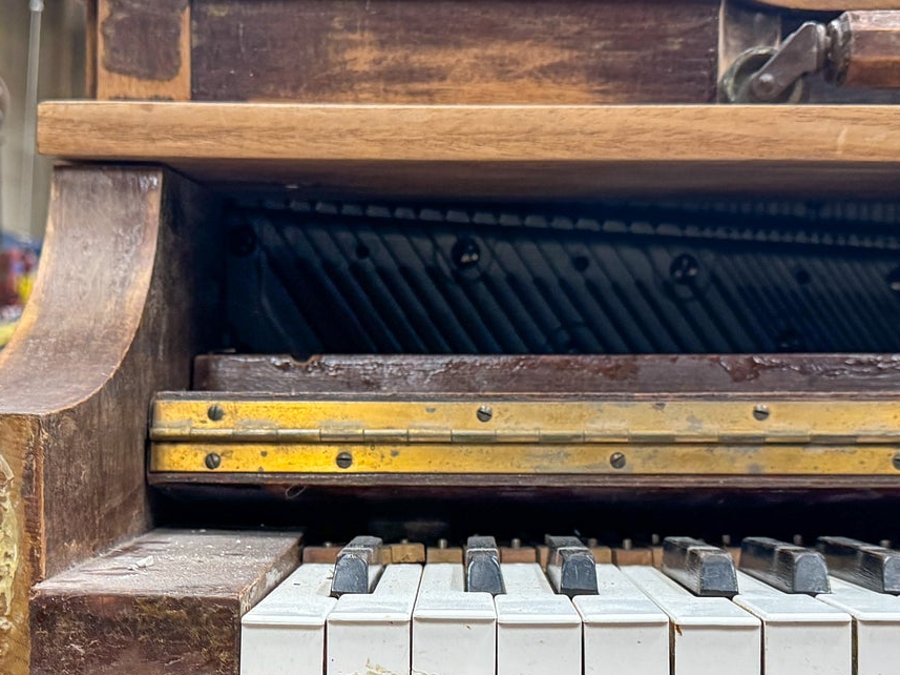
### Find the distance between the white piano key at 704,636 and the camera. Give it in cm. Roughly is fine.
51 cm

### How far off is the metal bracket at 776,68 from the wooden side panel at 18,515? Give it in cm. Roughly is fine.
31 cm

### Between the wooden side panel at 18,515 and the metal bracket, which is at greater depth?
the metal bracket

